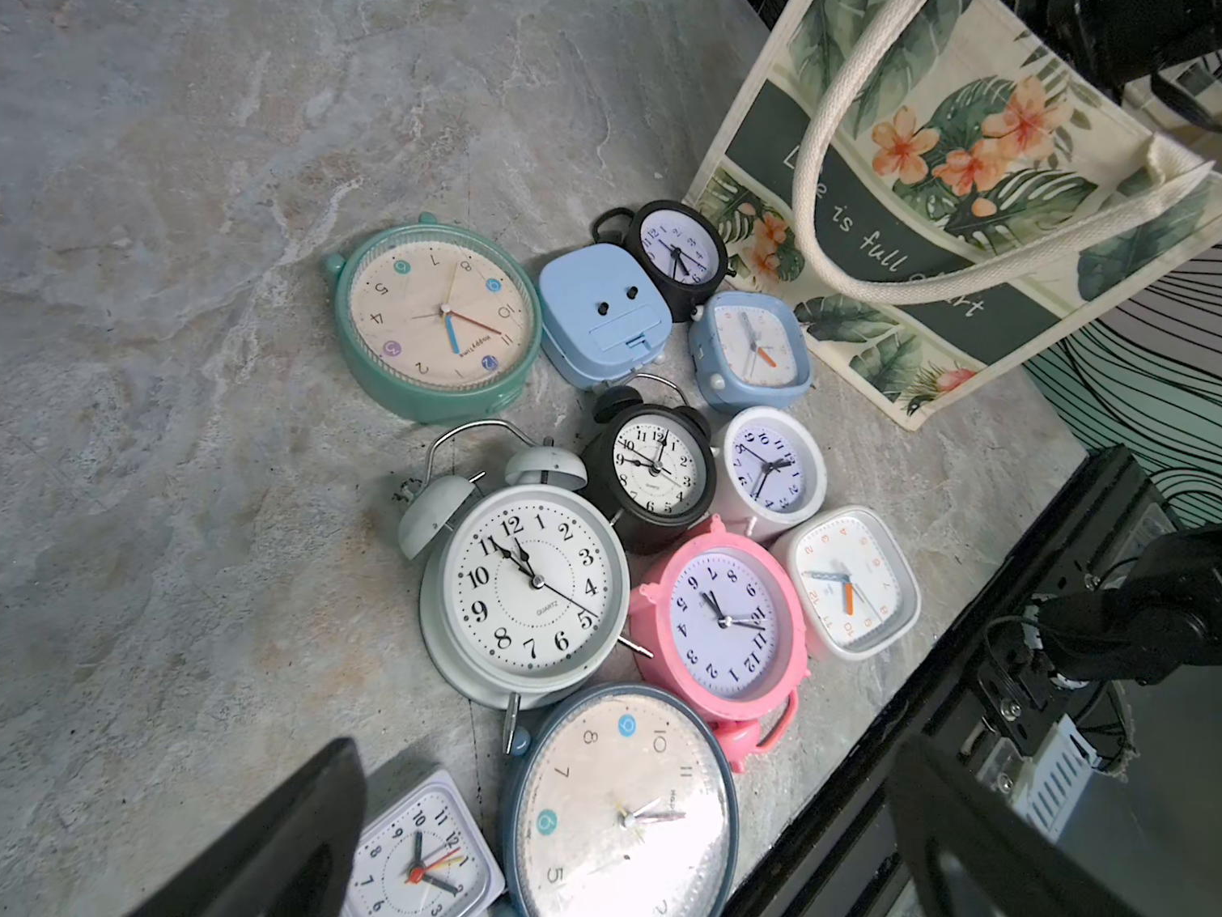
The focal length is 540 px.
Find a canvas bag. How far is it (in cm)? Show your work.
Pixel: (997, 201)
Opposite edges: (754, 64), (1108, 308)
Apparent size = √((1108 - 754)² + (308 - 64)²) = 430 px
True size ≈ 28.8 cm
Distance = focal length × true size / apparent size = 540 × 28.8 / 430 = 36.2 cm
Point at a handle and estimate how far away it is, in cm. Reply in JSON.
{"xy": [1175, 167], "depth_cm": 28.4}
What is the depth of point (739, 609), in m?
0.351
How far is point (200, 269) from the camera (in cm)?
33.6
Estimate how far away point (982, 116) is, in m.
0.312
